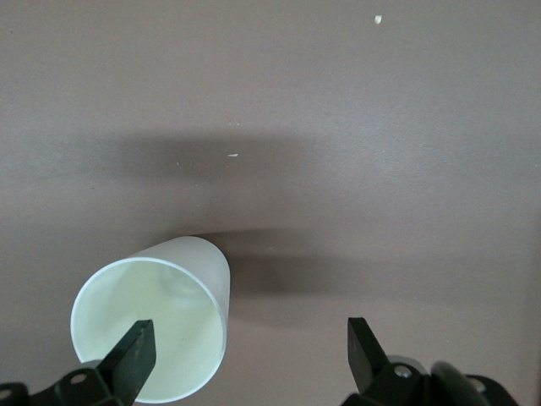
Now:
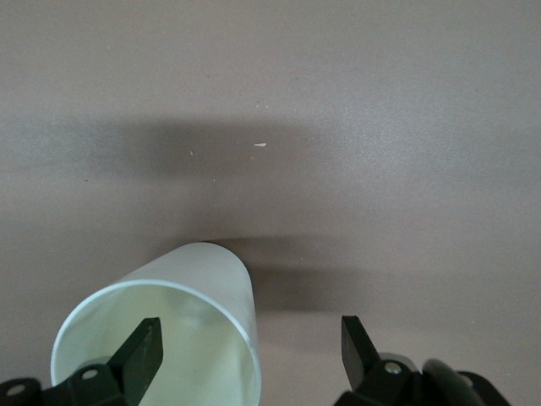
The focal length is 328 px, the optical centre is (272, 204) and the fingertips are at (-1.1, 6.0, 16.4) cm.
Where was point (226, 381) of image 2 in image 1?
[206, 343]
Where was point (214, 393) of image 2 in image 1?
[197, 351]
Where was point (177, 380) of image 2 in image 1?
[168, 345]
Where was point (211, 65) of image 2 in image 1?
[192, 92]
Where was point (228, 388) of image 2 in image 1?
[208, 349]
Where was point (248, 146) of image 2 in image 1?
[224, 157]
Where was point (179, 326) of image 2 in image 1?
[169, 303]
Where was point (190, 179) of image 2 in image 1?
[177, 185]
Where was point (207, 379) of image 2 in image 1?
[192, 342]
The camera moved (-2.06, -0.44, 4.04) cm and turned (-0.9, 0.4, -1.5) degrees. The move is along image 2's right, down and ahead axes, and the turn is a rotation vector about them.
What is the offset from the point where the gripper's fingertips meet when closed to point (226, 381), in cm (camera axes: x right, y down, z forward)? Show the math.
In image 1: (206, 343)
Lens distortion: small
Corrected for the turn = (206, 343) rotated by (0.9, -0.4, 1.5) degrees = (201, 335)
Disparity in y = 335 - 381 = -46 px
Pixels from centre = 335 - 204 = 131 px
Depth = (focal length * move down - pixels from centre * move ahead) / disparity = (328 * (-0.44) - 131 * 4.04) / (-46) = (-144.32 - 529.24) / (-46) = -673.56 / (-46) = 14.6 cm
Right of the camera = (x - centre x) * depth / focal length = (226 - 272) * 14.6 / 328 = -2.0 cm
Down from the camera = (y - centre y) * depth / focal length = (381 - 204) * 14.6 / 328 = 7.9 cm
Offset = (right, down, depth) - fingertips = (-2.0, 7.9, 14.6) - (-1.1, 6.0, 16.4) = (-0.9, 1.9, -1.8) cm
If I closed now, would that point be between the fingertips? maybe
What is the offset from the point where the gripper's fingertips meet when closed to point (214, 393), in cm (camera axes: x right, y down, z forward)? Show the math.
In image 1: (197, 351)
Lens distortion: small
Corrected for the turn = (197, 351) rotated by (0.9, -0.4, 1.5) degrees = (191, 343)
Disparity in y = 343 - 393 = -50 px
Pixels from centre = 343 - 204 = 139 px
Depth = (focal length * move down - pixels from centre * move ahead) / disparity = (328 * (-0.44) - 139 * 4.04) / (-50) = (-144.32 - 561.56) / (-50) = -705.88 / (-50) = 14.1 cm
Right of the camera = (x - centre x) * depth / focal length = (214 - 272) * 14.1 / 328 = -2.5 cm
Down from the camera = (y - centre y) * depth / focal length = (393 - 204) * 14.1 / 328 = 8.1 cm
Offset = (right, down, depth) - fingertips = (-2.5, 8.1, 14.1) - (-1.1, 6.0, 16.4) = (-1.4, 2.1, -2.3) cm
If I closed now, would that point be between the fingertips? no
